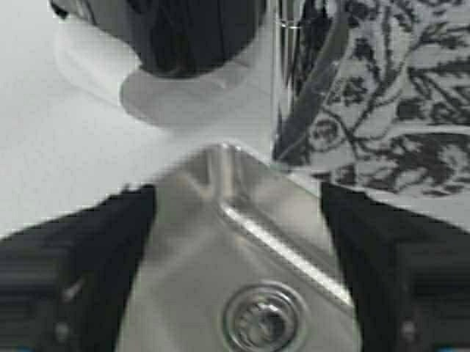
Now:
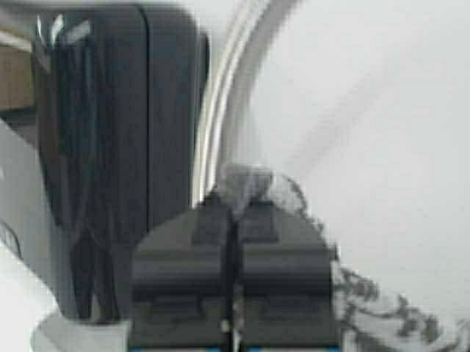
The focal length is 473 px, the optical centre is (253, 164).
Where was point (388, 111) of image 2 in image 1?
out of view
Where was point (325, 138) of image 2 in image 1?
out of view
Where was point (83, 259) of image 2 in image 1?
out of view
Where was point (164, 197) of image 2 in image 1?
out of view
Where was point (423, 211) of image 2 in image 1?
out of view
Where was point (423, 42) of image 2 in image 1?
out of view
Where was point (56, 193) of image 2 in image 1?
out of view
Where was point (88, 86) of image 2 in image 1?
out of view
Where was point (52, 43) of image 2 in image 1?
out of view
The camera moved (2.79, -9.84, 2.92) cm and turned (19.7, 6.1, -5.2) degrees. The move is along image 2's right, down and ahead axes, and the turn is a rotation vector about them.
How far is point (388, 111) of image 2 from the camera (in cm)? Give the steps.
In image 1: out of view, so can't triangulate
Depth by eye ≈ 31.5 cm
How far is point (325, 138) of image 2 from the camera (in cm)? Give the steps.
In image 1: out of view, so can't triangulate
Depth by eye ≈ 36.3 cm
